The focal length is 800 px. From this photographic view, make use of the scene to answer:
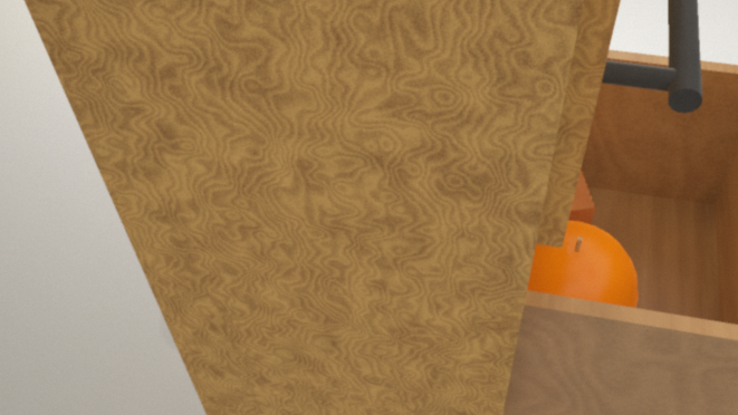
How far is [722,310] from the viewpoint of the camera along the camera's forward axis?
0.469 metres

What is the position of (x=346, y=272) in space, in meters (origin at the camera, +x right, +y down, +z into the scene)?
(-0.009, 0.026, 0.319)

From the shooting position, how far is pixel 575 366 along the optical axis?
38.3 cm

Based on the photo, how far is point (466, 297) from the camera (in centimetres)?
31.3

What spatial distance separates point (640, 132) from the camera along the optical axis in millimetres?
495

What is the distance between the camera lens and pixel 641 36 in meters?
2.365

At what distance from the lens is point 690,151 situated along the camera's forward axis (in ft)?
1.631

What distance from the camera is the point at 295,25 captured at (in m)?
0.229

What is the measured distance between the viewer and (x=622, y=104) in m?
0.482

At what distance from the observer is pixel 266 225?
30.7 centimetres
